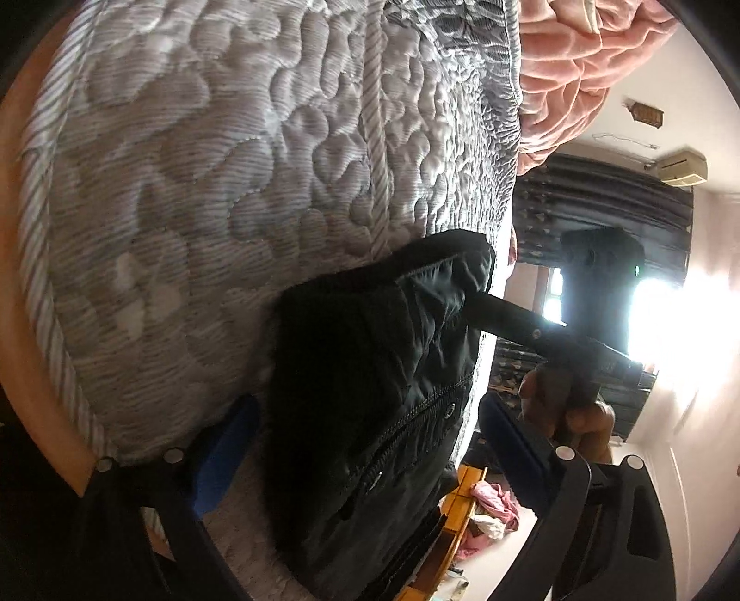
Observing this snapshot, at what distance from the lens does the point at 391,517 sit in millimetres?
173

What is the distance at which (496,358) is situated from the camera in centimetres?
333.8

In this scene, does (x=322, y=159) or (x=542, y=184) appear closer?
(x=322, y=159)

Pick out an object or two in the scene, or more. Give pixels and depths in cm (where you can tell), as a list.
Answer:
- pink blanket [578, 70]
- quilted grey mattress [208, 185]: 6.4 cm
- black pants [370, 393]: 8.6 cm

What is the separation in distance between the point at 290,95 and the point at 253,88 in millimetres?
19

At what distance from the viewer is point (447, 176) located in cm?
19.4

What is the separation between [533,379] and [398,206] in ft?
0.505

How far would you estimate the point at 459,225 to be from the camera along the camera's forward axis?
249 millimetres

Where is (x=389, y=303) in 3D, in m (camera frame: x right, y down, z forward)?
(0.006, -0.003, 0.089)

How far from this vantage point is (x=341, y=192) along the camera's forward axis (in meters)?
0.117

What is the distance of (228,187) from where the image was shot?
2.75 inches

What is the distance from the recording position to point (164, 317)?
62 mm

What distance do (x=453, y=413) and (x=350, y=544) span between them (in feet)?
0.391

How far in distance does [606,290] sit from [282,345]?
0.204 metres

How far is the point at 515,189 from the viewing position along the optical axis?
102.86 inches

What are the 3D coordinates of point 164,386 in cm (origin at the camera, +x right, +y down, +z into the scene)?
(-6.0, 2.2, 6.5)

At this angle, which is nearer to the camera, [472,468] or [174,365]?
[174,365]
